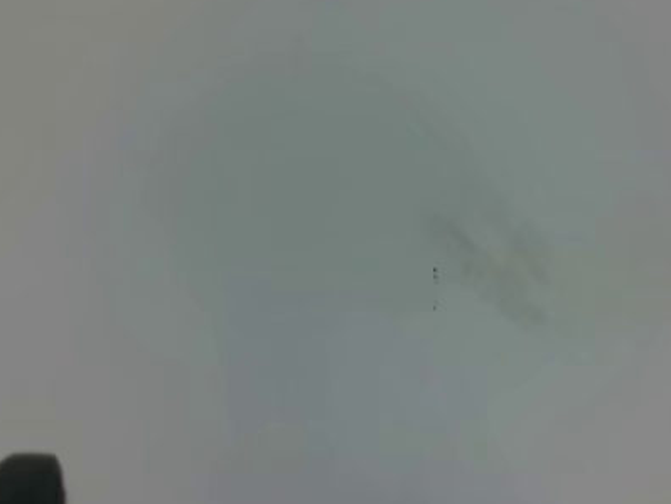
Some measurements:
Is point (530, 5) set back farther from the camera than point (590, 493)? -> Yes
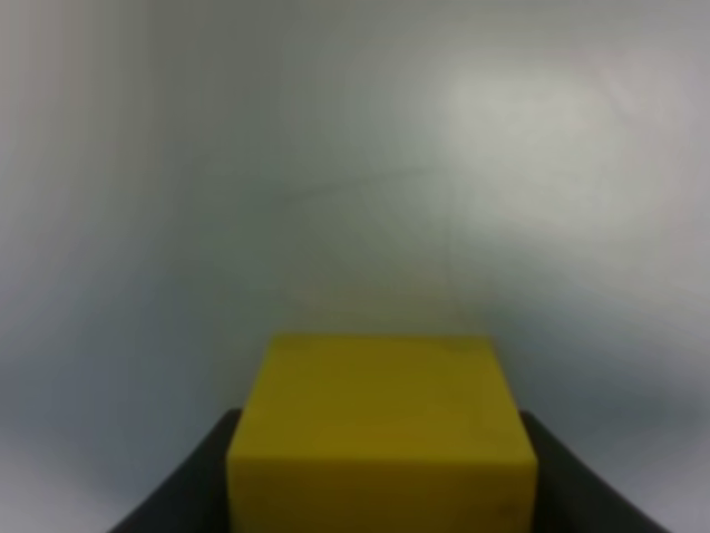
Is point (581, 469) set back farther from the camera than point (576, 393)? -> No
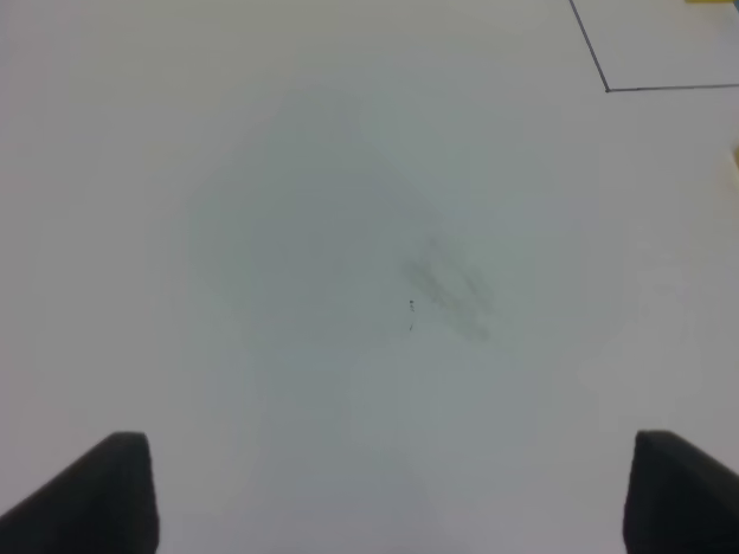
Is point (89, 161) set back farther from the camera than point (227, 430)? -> Yes
